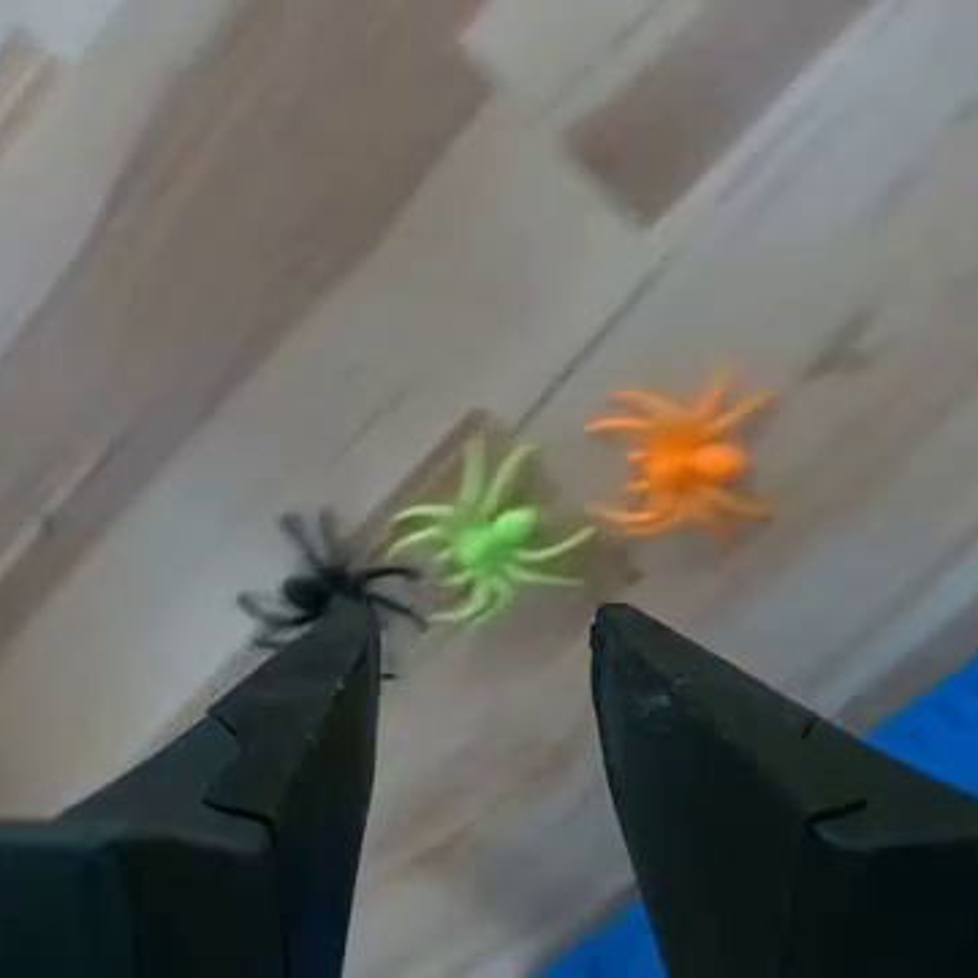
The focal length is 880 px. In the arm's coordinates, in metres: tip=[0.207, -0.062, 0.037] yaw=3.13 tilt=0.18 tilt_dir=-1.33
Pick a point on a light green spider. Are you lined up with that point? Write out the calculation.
Light green spider: at (479, 531)
Going straight down, the gripper lands at: (486, 556)
Error right in the picture: about -0.001 m
Error up in the picture: about 0.004 m
Picture right, in the arm's axes = (cos(yaw), sin(yaw)) = (cos(3.13), sin(3.13)) = (-1.000, 0.012)
Picture up, in the arm's axes = (-sin(yaw), cos(yaw)) = (-0.012, -1.000)
Move = error right * picture right + error up * picture up = -0.001 * (-1.000, 0.012) + 0.004 * (-0.012, -1.000) = (0.001, -0.004) m
New position = tip + move = (0.207, -0.062) + (0.001, -0.004) = (0.208, -0.066) m
Distance to move = sqrt(0.001^2 + (-0.004)^2) = 0.004 m
Lined up (within 0.02 m)? 0.004 < 0.02, so yes
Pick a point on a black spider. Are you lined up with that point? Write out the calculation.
Black spider: at (330, 580)
Going straight down, the gripper lands at: (486, 556)
Error right in the picture: about -0.028 m
Error up in the picture: about -0.005 m
Picture right, in the arm's axes = (cos(yaw), sin(yaw)) = (cos(3.13), sin(3.13)) = (-1.000, 0.012)
Picture up, in the arm's axes = (-sin(yaw), cos(yaw)) = (-0.012, -1.000)
Move = error right * picture right + error up * picture up = -0.028 * (-1.000, 0.012) + (-0.005) * (-0.012, -1.000) = (0.028, 0.005) m
New position = tip + move = (0.207, -0.062) + (0.028, 0.005) = (0.235, -0.057) m
Distance to move = sqrt(0.028^2 + 0.005^2) = 0.028 m
Lined up (within 0.02 m)? 0.028 >= 0.02, so no
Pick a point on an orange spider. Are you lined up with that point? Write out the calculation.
Orange spider: at (691, 460)
Going straight down, the gripper lands at: (486, 556)
Error right in the picture: about 0.036 m
Error up in the picture: about 0.017 m
Picture right, in the arm's axes = (cos(yaw), sin(yaw)) = (cos(3.13), sin(3.13)) = (-1.000, 0.012)
Picture up, in the arm's axes = (-sin(yaw), cos(yaw)) = (-0.012, -1.000)
Move = error right * picture right + error up * picture up = 0.036 * (-1.000, 0.012) + 0.017 * (-0.012, -1.000) = (-0.036, -0.017) m
New position = tip + move = (0.207, -0.062) + (-0.036, -0.017) = (0.171, -0.079) m
Distance to move = sqrt((-0.036)^2 + (-0.017)^2) = 0.040 m
Lined up (within 0.02 m)? 0.040 >= 0.02, so no
